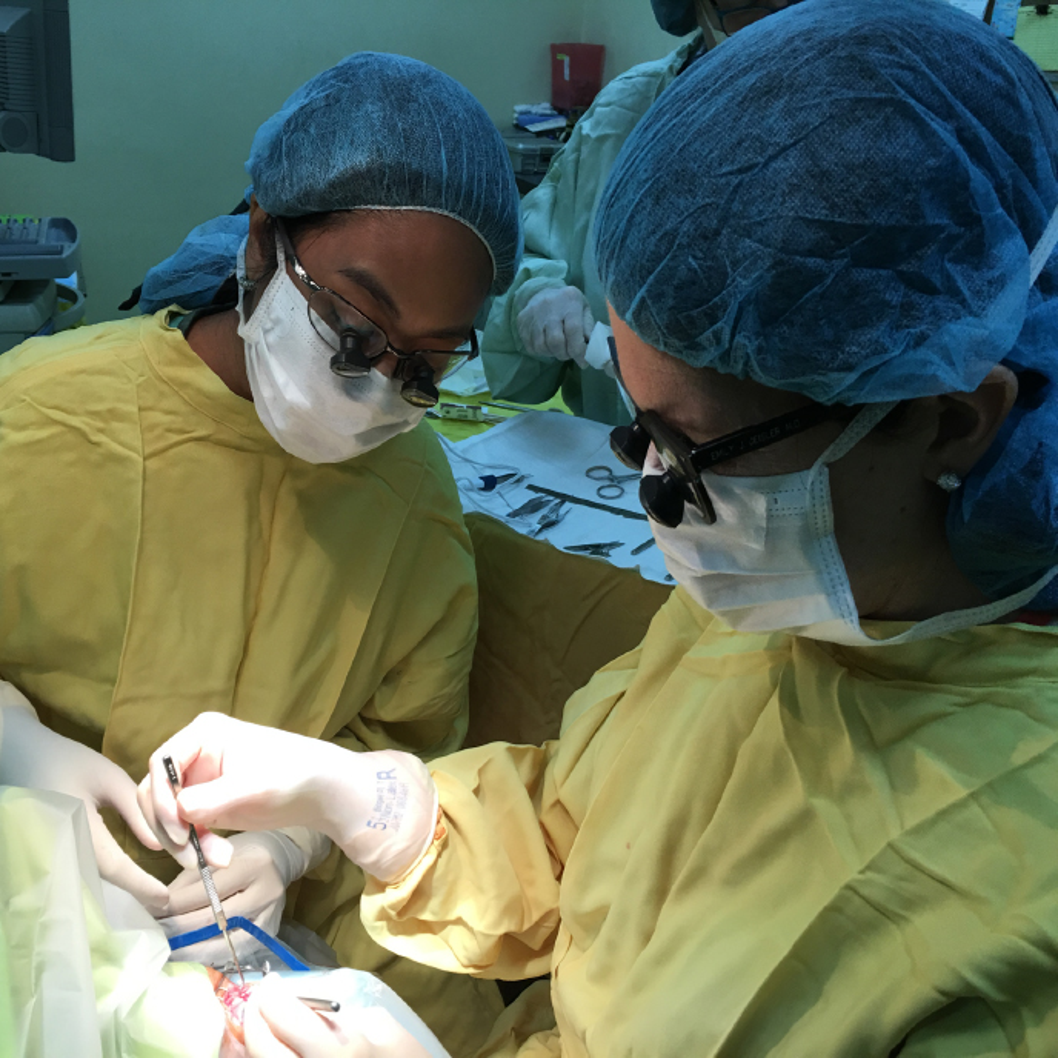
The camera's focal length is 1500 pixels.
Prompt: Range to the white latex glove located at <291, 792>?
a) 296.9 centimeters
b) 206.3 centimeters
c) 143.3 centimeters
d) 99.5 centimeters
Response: d

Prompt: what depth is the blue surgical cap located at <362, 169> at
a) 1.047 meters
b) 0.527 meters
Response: a

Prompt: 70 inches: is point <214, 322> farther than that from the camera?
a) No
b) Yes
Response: a

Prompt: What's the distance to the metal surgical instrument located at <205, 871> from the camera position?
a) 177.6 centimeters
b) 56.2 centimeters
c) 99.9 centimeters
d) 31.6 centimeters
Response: c

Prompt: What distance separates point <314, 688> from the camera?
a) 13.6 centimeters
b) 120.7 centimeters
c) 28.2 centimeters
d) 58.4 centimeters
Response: b

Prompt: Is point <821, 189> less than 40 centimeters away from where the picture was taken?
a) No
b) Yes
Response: a

